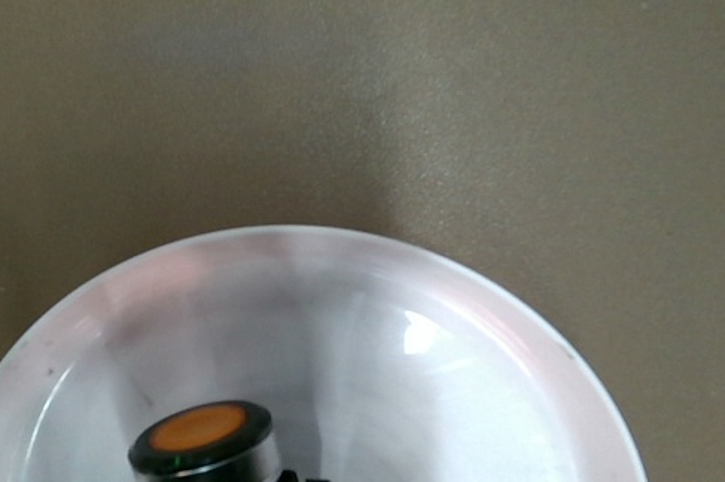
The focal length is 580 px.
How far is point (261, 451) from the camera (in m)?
0.133
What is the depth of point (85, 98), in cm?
14.8
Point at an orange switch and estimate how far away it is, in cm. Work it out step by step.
Position in the image: (201, 461)
Edges: (135, 480), (277, 446)
Size in the image = √((277 − 135)² + (480 − 446)²) = 146 px
Real size ≈ 3.3 cm
Distance from the camera = focal length × real size / size in the image = 580 × 3.3 / 146 = 13.1 cm
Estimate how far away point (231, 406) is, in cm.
14.6
